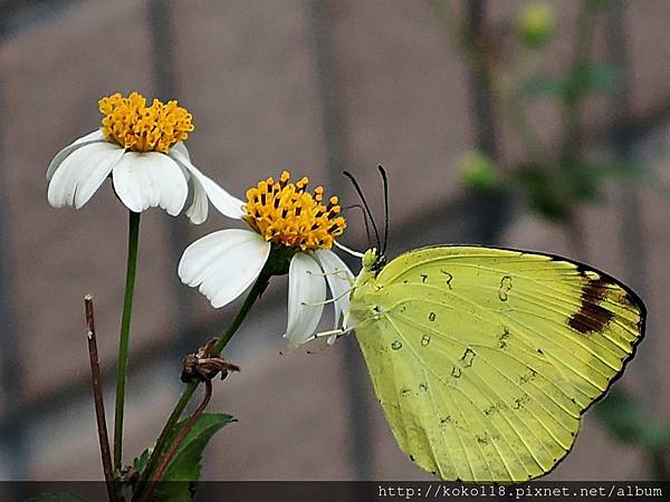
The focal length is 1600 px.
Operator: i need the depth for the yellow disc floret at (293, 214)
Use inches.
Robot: about 5.6 inches
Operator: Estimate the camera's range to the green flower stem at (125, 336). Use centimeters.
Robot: about 12.8 centimeters
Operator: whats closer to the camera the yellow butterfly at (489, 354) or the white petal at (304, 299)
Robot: the white petal
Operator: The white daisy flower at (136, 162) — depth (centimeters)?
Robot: about 13.9 centimeters
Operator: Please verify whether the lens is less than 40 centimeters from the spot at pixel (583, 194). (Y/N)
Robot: Y
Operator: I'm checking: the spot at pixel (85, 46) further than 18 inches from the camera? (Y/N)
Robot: N
